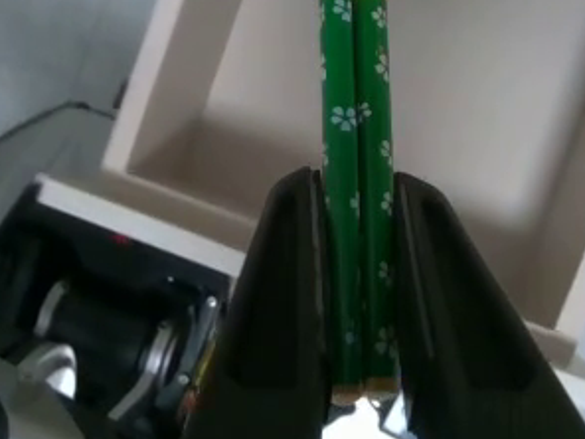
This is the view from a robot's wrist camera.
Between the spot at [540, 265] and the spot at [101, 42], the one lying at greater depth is the spot at [101, 42].
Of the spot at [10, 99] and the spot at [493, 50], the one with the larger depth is the spot at [10, 99].
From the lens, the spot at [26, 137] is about 91.9 centimeters away.
